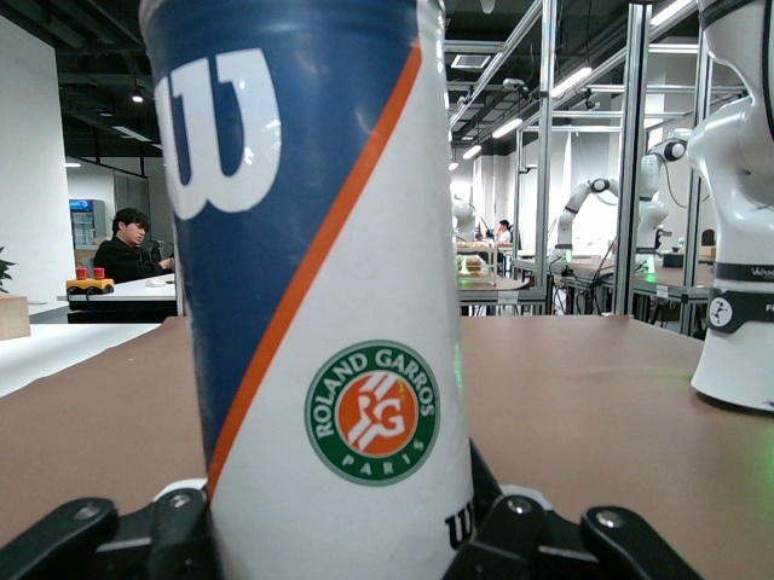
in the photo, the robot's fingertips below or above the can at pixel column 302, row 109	below
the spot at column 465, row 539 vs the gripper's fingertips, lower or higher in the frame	lower
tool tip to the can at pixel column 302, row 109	12.4 cm
